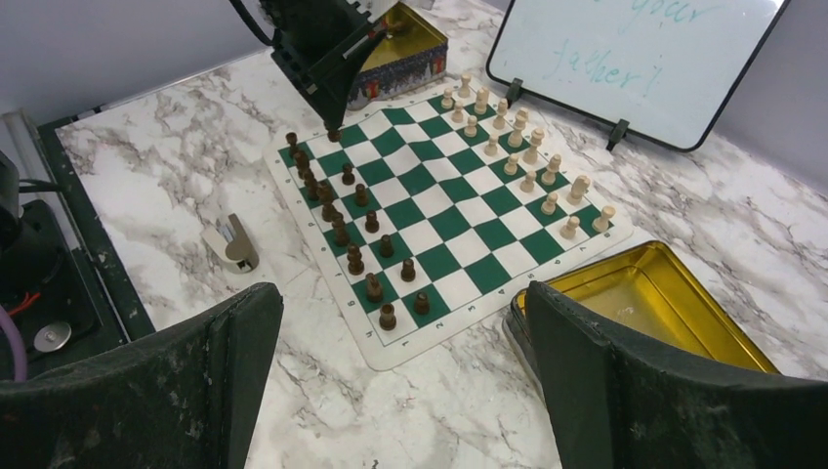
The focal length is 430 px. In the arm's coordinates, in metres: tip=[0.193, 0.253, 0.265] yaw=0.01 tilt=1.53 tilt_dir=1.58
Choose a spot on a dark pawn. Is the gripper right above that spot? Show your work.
Dark pawn: pixel (372, 224)
Spot straight below the gripper: (401, 446)
Gap right in the picture ≈ -0.036 m
Gap up in the picture ≈ 0.222 m
Picture right, in the arm's axes = (cos(yaw), sin(yaw)) = (cos(0.01), sin(0.01)) = (1.000, 0.010)
Picture up, in the arm's axes = (-sin(yaw), cos(yaw)) = (-0.010, 1.000)
Move = gap right * picture right + gap up * picture up = -0.036 * (1.000, 0.010) + 0.222 * (-0.010, 1.000) = (-0.038, 0.222) m
Goal = tip + move = (0.193, 0.253) + (-0.038, 0.222) = (0.155, 0.475) m
Length of the move = sqrt((-0.038)^2 + 0.222^2) = 0.225 m
Lined up (within 0.02 m)? 0.225 >= 0.02, so no
